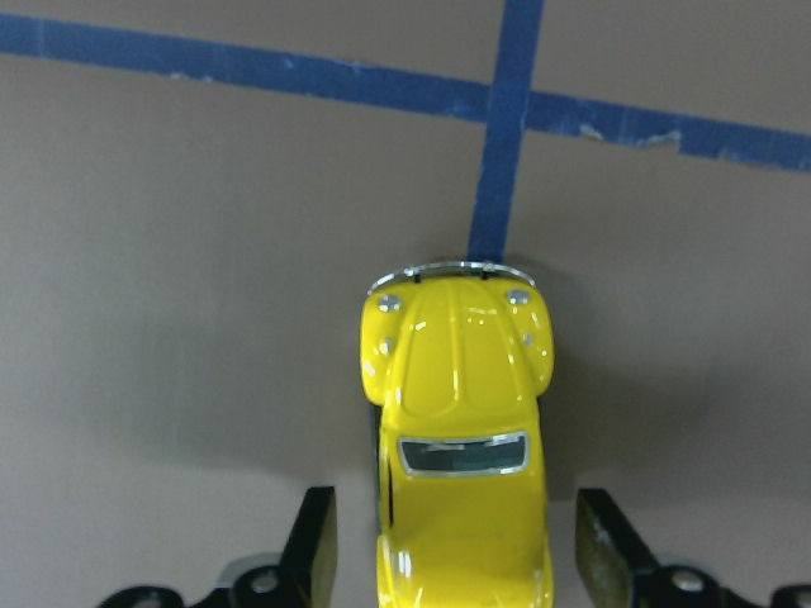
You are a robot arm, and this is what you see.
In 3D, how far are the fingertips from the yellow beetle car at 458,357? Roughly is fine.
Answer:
~0.05 metres
